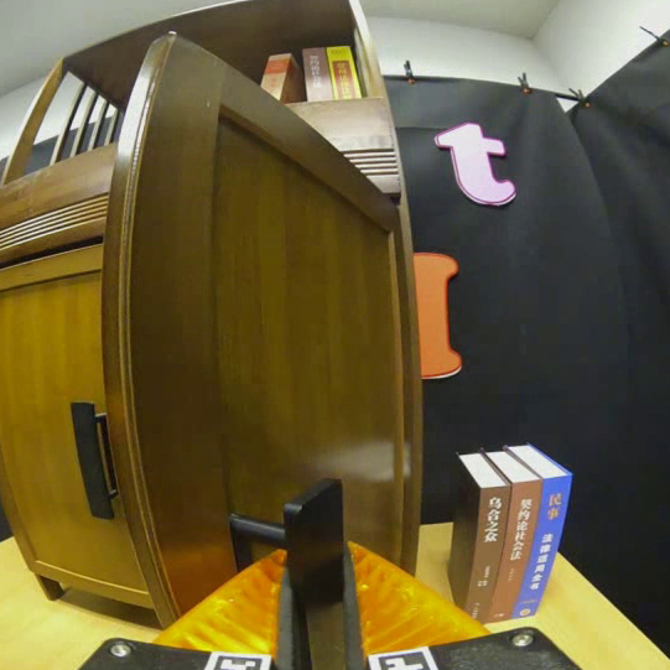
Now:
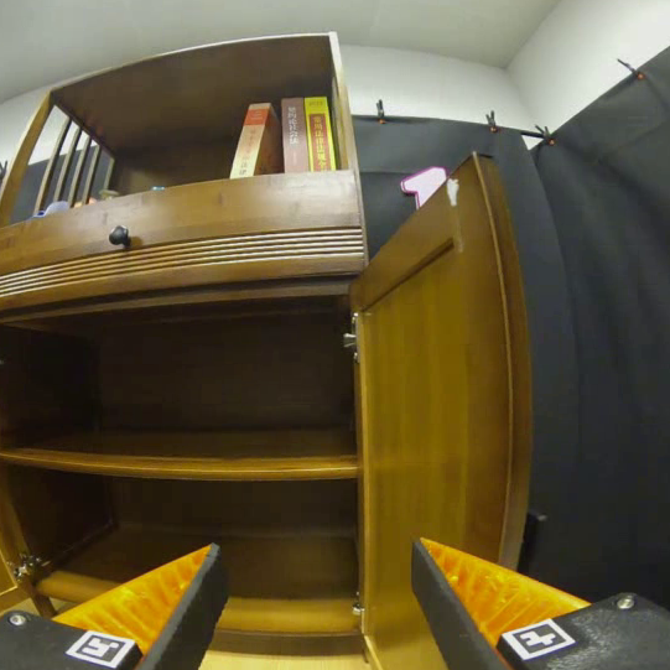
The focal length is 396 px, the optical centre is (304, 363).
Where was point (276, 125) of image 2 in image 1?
[298, 72]
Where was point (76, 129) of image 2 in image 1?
[91, 94]
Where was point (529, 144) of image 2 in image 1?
[564, 106]
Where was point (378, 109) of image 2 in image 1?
[406, 69]
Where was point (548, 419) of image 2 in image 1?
[597, 389]
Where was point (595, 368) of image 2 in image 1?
[645, 335]
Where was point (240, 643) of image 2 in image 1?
hidden
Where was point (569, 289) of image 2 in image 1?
[615, 251]
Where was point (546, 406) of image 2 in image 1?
[595, 376]
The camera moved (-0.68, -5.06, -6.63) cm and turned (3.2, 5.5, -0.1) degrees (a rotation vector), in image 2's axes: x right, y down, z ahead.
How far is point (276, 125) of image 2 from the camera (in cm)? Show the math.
Same point in image 1: (298, 72)
Lens distortion: too large to triangulate
Depth by eye ≈ 66.2 cm
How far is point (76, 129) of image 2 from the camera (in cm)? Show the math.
Same point in image 1: (91, 94)
Lens distortion: too large to triangulate
Depth by eye ≈ 70.2 cm
